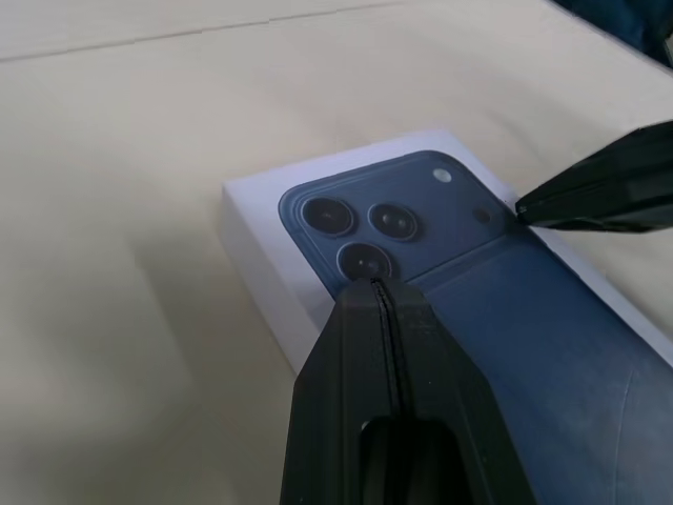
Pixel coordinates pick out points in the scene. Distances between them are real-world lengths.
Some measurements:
If I drew a straight line from the spot at (281,25) to the spot at (359,119), how long would it be?

8.4cm

Please compare the spot at (281,25) and the spot at (184,239) and say which is nearer to the camera.

The spot at (184,239)

which is deeper the spot at (480,228) or the spot at (564,475)

The spot at (480,228)

Does the spot at (242,196) lie beyond 6.8cm of the camera?

Yes

